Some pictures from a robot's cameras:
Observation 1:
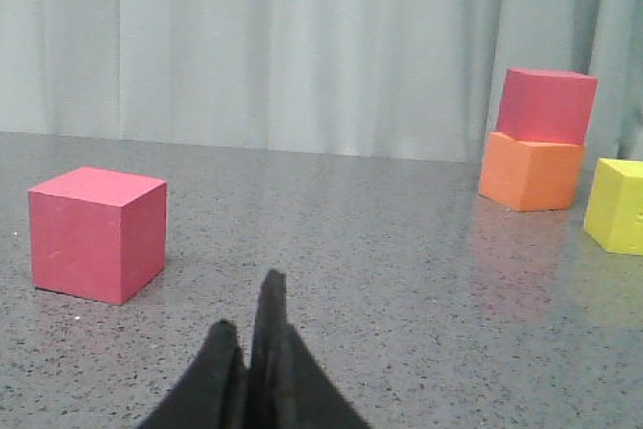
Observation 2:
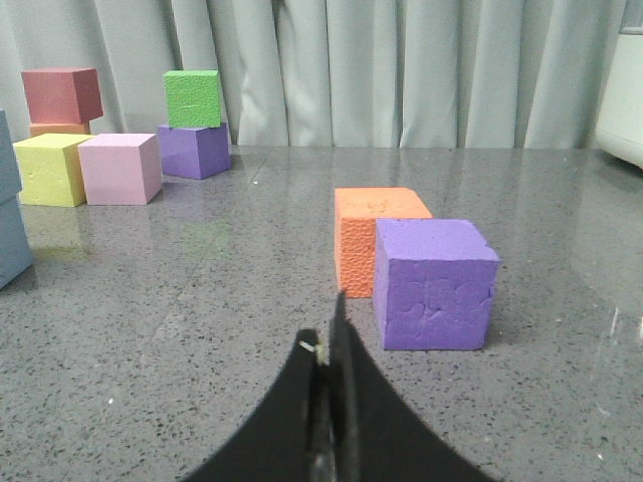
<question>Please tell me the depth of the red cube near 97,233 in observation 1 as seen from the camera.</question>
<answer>The picture puts the red cube near 97,233 in observation 1 at a depth of 0.358 m.</answer>
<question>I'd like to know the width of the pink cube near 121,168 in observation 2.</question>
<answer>From the image, the width of the pink cube near 121,168 in observation 2 is estimated at 0.080 m.</answer>
